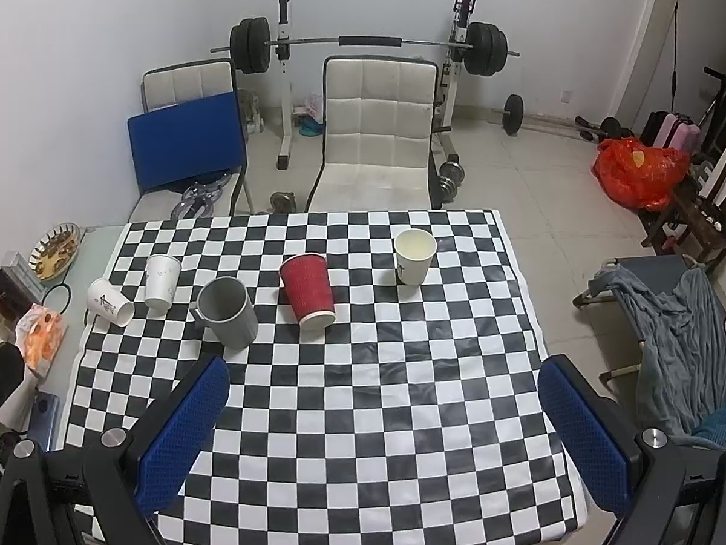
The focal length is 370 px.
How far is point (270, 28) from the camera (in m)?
1.83
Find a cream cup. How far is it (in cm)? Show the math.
Location: (413, 257)
Endpoints: (415, 228), (415, 287)
Size in the image = 287 − 228 = 59 px
Physical size ≈ 10.5 cm
Distance from the camera = focal length × physical size / size in the image = 370 × 10.5 / 59 = 65.8 cm
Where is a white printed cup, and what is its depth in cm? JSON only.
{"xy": [110, 303], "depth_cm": 53.7}
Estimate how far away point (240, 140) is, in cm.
128.1
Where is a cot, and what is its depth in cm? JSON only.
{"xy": [682, 341], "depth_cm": 114.4}
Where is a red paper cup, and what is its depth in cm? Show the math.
Location: (309, 290)
Endpoints: (300, 255), (316, 335)
Size in the image = √((316 − 300)² + (335 − 255)²) = 82 px
Physical size ≈ 13.6 cm
Distance from the camera = focal length × physical size / size in the image = 370 × 13.6 / 82 = 61.4 cm
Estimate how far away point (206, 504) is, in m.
0.40
